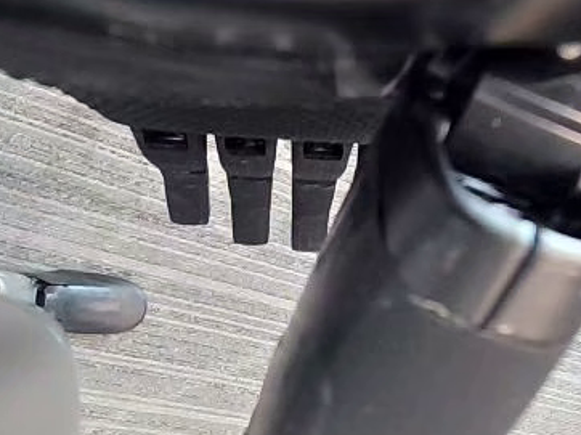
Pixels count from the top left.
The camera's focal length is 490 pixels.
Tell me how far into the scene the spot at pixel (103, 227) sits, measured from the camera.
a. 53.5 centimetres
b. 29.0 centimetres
a

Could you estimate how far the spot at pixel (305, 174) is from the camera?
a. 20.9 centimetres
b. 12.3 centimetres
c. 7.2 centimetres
b

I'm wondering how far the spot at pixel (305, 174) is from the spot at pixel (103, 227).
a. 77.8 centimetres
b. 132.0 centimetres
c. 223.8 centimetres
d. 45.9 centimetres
d

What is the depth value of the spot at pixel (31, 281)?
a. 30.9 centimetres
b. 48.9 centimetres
b

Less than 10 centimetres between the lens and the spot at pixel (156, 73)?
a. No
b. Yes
b

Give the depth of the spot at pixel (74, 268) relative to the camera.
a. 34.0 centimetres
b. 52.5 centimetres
b

